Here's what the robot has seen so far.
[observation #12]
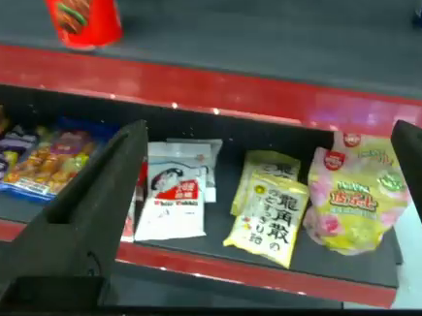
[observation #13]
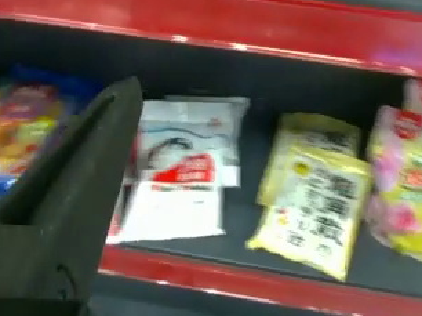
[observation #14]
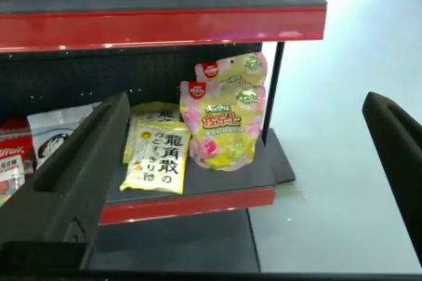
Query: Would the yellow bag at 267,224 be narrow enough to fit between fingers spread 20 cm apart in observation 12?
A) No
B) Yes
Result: B
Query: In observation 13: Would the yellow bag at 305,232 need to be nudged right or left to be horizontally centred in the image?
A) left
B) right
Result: A
